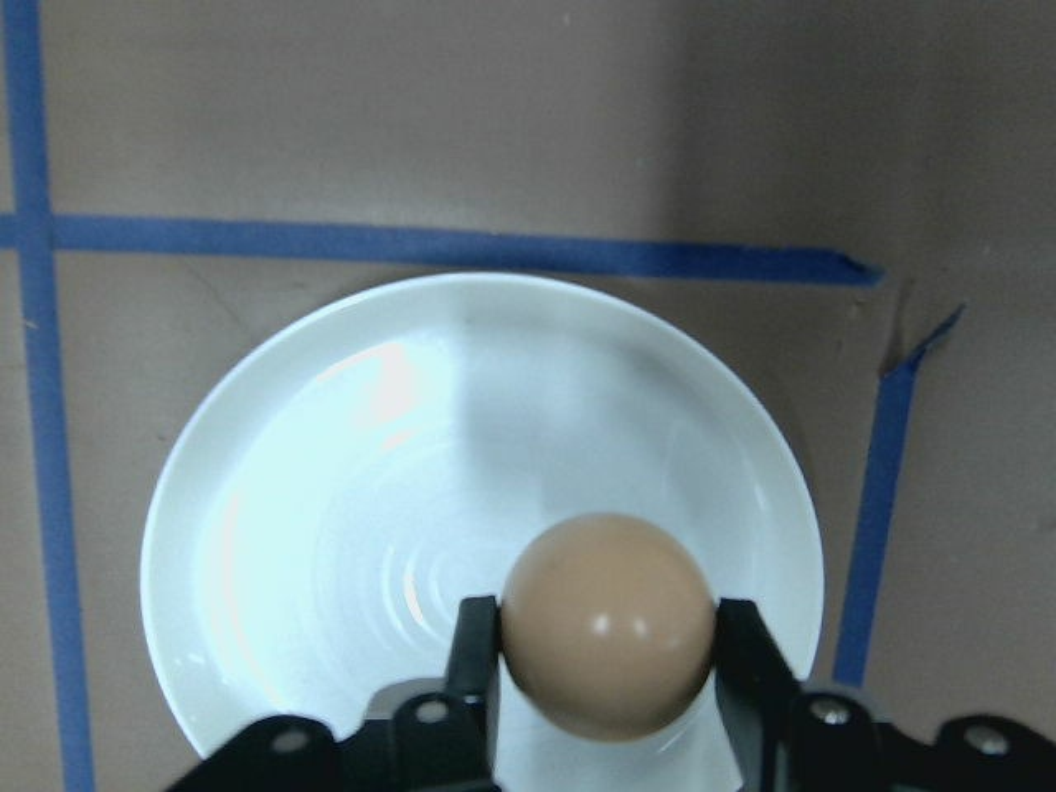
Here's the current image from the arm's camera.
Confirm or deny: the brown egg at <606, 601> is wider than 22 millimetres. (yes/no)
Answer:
Yes
